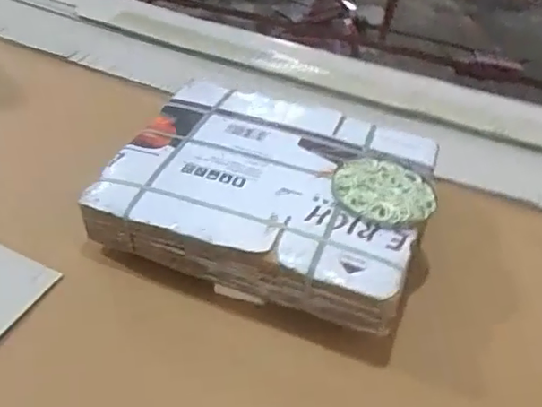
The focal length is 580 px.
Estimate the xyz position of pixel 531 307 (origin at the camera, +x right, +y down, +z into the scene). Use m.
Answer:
(0.400, 0.159, 0.912)

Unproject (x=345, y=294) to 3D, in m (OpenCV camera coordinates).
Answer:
(0.102, 0.125, 0.800)

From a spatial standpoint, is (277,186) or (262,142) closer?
(277,186)

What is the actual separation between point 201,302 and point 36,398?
0.312 meters

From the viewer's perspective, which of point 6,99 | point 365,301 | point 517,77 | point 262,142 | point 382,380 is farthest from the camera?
point 517,77

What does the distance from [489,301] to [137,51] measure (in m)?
1.013

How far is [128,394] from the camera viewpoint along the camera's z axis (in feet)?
3.048

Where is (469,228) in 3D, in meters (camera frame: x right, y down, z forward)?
(0.327, 0.041, 0.970)

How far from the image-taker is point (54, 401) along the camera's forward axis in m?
0.919

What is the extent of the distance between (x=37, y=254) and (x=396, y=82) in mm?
909

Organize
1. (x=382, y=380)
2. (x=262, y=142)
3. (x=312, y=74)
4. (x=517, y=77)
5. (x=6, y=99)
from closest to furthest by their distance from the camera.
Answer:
(x=382, y=380), (x=262, y=142), (x=6, y=99), (x=312, y=74), (x=517, y=77)

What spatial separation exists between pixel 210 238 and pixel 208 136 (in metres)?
0.245

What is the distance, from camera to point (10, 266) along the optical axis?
2.856ft

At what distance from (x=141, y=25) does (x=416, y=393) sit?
111.2 centimetres

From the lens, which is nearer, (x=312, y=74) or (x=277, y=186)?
(x=277, y=186)

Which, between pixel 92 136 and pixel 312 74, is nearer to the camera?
pixel 92 136

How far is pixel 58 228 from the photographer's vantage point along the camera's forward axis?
89.9cm

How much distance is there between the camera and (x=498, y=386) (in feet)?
2.863

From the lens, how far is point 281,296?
0.847 meters

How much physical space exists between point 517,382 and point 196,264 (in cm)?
50.6

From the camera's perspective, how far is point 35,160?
1049 mm

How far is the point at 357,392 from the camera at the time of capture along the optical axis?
0.905m

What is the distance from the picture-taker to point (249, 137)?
1031 millimetres
